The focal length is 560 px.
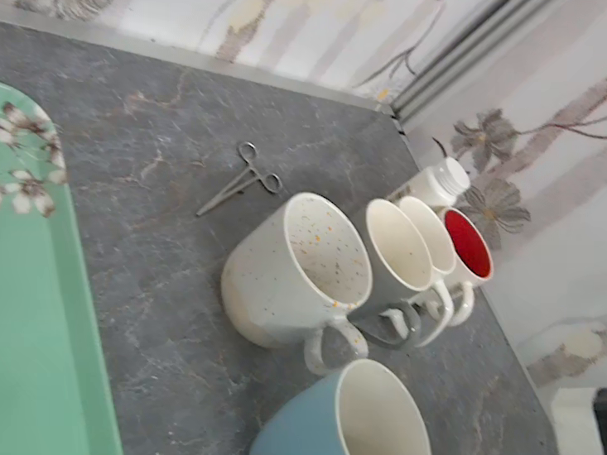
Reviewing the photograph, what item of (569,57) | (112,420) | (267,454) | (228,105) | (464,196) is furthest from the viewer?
(464,196)

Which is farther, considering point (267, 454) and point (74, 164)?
point (74, 164)

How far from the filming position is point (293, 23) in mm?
664

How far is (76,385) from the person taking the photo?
1.094 feet

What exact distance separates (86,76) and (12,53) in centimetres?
6.2

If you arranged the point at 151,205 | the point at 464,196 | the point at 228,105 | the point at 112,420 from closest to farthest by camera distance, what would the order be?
the point at 112,420 < the point at 151,205 < the point at 228,105 < the point at 464,196

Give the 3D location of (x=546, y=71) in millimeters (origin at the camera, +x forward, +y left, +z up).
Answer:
(803, -344, 212)

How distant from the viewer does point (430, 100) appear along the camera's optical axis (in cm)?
91.0

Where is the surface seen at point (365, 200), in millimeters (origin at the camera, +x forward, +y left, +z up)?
(684, -74, 33)

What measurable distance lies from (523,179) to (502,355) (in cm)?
24.9

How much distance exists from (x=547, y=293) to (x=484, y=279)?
0.847ft

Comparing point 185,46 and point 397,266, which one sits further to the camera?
point 185,46

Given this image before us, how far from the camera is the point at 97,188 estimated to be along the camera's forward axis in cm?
41.5

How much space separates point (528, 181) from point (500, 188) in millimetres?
41

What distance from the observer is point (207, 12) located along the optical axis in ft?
1.919

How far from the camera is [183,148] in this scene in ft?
1.648

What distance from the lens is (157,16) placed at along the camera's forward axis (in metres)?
0.556

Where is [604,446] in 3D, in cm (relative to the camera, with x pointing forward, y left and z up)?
(28.7, -14.3, -9.7)

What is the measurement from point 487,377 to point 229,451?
387 mm

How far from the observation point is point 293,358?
47.5cm

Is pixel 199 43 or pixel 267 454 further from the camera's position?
pixel 199 43

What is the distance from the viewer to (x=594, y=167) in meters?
0.769

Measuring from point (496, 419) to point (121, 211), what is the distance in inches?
18.32
